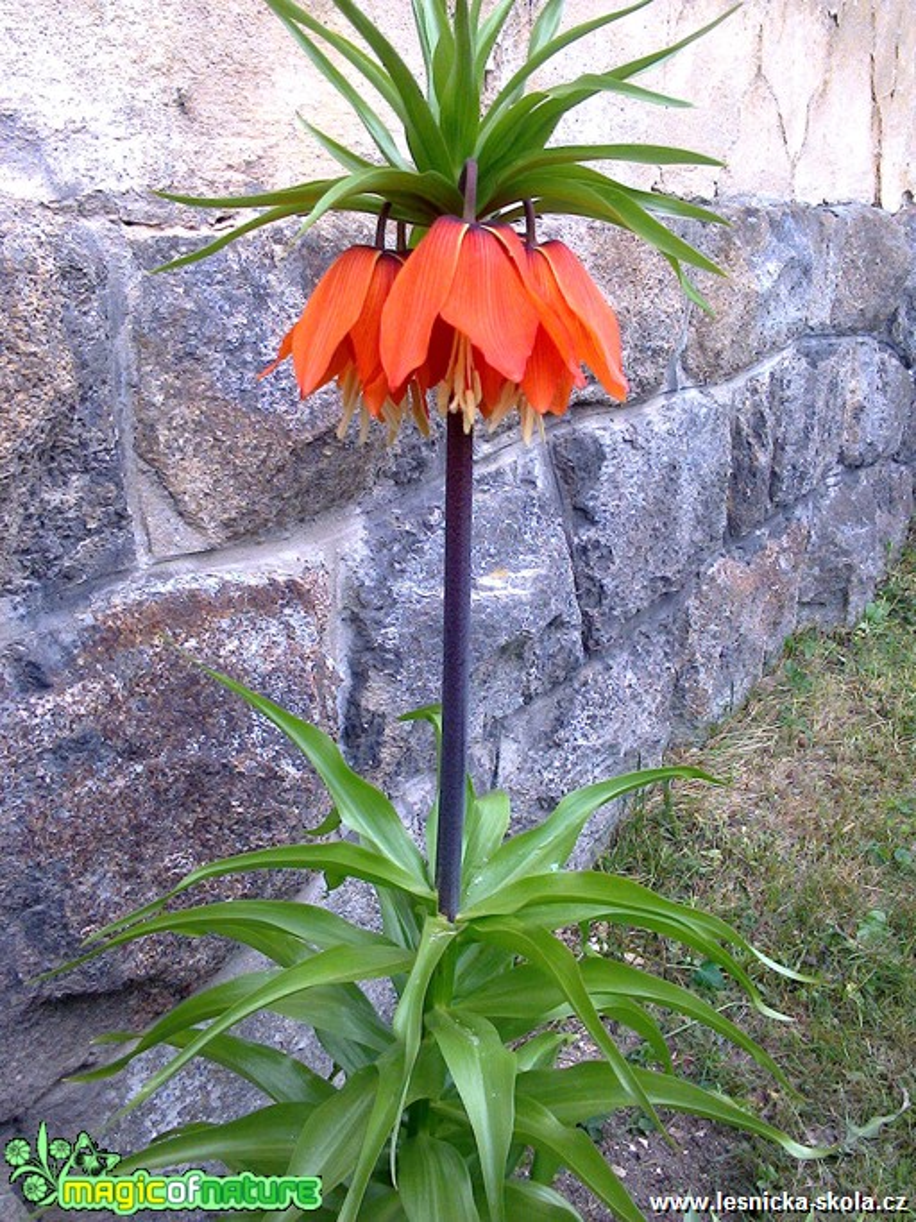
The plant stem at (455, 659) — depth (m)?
1.035 m.
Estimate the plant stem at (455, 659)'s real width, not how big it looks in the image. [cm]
1.4 cm.
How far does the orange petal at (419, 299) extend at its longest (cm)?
8.6 cm.
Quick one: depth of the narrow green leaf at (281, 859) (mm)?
1014 mm.
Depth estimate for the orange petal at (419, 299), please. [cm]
88.6 cm.
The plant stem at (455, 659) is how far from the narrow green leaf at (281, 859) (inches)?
5.9 in.
